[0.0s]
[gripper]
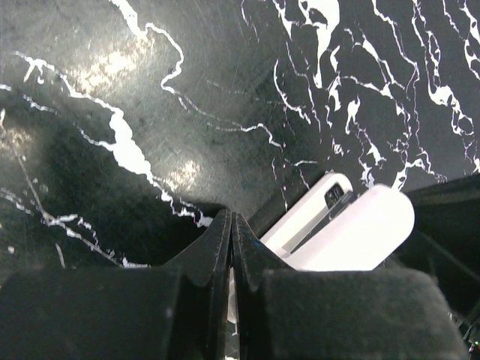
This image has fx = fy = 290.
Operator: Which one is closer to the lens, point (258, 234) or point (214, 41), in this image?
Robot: Point (214, 41), I think.
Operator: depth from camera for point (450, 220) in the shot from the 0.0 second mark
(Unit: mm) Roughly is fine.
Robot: 139 mm from the camera.
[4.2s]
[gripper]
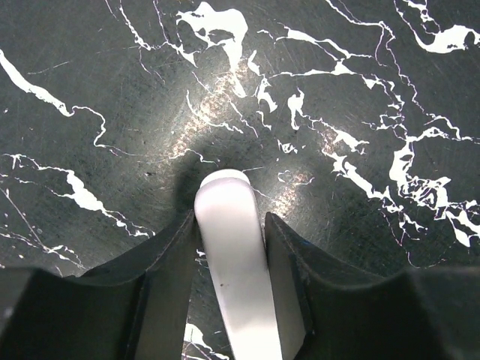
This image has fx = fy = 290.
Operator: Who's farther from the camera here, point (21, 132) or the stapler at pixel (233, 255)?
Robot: Point (21, 132), I'd say.
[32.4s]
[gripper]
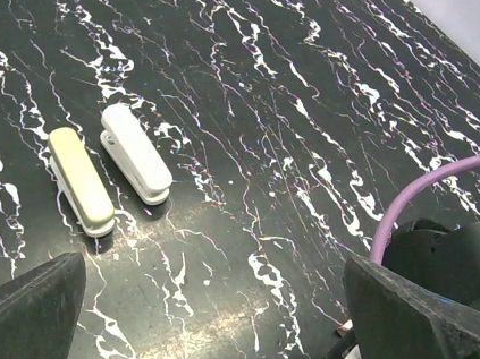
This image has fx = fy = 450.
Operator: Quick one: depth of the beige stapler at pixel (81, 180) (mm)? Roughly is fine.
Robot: I'd estimate 403 mm.
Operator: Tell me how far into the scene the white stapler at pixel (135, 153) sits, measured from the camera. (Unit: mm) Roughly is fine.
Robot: About 439 mm.
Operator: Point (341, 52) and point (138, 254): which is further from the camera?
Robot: Point (341, 52), it's more distant.
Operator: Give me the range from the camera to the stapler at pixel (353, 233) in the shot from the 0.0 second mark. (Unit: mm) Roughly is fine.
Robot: Roughly 137 mm from the viewpoint.
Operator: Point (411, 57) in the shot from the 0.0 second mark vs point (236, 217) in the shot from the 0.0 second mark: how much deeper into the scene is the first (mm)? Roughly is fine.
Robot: Around 73 mm deeper.
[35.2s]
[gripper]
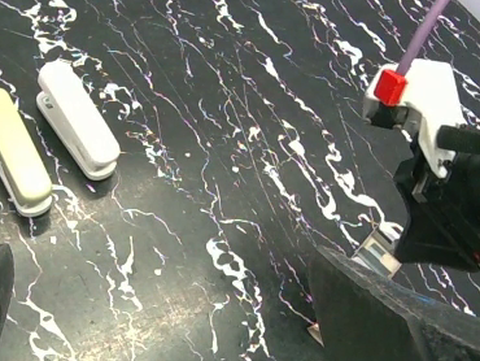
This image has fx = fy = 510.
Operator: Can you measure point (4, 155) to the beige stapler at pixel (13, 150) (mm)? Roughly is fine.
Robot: roughly 8 mm
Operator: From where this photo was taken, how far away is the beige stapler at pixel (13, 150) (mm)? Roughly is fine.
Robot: Maybe 380 mm.
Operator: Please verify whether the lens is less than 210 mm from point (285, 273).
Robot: No
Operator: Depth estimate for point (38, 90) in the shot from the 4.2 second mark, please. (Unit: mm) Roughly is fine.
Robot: Looks like 164 mm.
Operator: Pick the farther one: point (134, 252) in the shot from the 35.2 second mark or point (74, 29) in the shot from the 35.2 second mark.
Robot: It would be point (74, 29) in the shot from the 35.2 second mark.
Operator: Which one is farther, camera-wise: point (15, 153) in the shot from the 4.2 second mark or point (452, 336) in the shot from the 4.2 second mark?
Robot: Point (15, 153) in the shot from the 4.2 second mark, it's more distant.
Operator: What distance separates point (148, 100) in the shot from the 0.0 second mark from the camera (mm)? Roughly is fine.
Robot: Around 124 mm.
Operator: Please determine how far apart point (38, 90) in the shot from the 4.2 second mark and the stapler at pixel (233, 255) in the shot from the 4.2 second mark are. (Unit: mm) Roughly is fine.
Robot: About 142 mm, straight-line.
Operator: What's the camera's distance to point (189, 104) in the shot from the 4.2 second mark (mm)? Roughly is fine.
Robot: About 171 mm.
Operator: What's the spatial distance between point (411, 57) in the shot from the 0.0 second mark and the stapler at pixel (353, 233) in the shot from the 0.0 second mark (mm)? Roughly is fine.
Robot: ~146 mm
